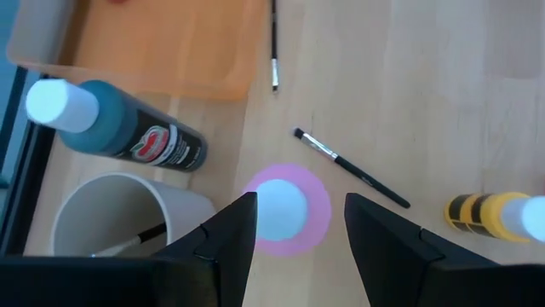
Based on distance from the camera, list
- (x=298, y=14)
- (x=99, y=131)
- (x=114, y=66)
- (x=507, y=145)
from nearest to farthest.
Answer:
(x=99, y=131), (x=507, y=145), (x=298, y=14), (x=114, y=66)

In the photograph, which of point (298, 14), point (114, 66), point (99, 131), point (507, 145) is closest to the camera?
point (99, 131)

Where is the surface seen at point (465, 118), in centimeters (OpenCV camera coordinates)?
(18.6, -3.6, 26.6)

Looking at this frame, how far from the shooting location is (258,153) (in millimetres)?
294

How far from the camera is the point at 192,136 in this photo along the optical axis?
270 millimetres

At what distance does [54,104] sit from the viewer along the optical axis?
15.0 centimetres

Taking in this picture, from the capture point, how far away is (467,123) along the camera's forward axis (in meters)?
0.27

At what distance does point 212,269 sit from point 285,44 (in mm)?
294

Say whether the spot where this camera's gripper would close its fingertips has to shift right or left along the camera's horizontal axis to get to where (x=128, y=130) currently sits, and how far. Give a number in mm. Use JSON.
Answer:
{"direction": "left", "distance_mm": 108}

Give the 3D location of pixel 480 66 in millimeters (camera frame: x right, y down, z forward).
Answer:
(205, -89, 272)

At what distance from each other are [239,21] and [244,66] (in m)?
0.08

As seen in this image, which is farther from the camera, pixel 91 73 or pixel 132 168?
pixel 132 168

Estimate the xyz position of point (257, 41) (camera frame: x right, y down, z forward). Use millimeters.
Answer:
(-20, -129, 310)

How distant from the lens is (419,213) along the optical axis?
0.26m

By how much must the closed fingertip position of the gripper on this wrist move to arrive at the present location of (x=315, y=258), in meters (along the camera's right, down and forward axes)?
(0.029, 0.081, 0.159)

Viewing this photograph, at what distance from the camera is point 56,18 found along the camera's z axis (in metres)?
0.33

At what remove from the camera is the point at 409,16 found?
291 mm

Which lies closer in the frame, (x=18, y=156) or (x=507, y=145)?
(x=507, y=145)

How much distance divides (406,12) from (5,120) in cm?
48.4

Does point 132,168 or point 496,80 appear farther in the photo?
point 132,168

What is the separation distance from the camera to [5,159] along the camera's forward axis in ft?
1.07

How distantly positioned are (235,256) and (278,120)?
234 mm

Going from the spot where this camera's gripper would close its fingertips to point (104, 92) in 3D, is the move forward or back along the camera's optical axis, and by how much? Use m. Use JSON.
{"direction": "forward", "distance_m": 0.063}

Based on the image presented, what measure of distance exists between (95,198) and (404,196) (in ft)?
0.86

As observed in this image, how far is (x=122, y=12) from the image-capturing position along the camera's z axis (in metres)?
0.35

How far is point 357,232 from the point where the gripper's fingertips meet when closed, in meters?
0.03

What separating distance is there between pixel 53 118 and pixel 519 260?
36.8cm
